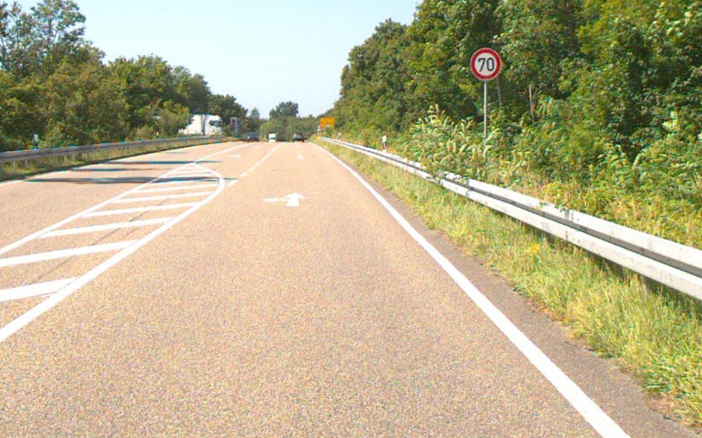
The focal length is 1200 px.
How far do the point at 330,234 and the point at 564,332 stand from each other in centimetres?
878

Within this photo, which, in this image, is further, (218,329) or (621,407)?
(218,329)

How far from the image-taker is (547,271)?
10.9 metres

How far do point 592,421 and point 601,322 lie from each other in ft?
7.75

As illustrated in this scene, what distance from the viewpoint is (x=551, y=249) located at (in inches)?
454

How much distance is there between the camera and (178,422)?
6317 millimetres

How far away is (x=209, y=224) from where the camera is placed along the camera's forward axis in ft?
63.9

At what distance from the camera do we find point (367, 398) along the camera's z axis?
7.04 metres

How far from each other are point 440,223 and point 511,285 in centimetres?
665

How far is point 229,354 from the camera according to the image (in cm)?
839

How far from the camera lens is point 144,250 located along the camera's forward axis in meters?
15.5

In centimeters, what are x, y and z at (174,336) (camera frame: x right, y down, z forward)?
(-131, 82, 896)

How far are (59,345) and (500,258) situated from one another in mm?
5961

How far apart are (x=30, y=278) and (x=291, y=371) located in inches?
220

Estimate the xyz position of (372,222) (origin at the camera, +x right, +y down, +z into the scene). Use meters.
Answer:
(0.37, 0.06, 20.32)

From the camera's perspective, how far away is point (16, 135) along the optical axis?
61.5 meters

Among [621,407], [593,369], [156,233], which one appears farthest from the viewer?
[156,233]

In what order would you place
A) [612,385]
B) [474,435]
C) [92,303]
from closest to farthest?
[474,435] < [612,385] < [92,303]

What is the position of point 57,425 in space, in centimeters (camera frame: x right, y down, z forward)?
(-151, 101, 625)

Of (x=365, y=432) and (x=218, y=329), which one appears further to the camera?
(x=218, y=329)

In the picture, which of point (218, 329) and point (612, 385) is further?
point (218, 329)

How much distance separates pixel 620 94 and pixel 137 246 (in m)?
11.3

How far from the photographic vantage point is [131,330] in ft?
30.3
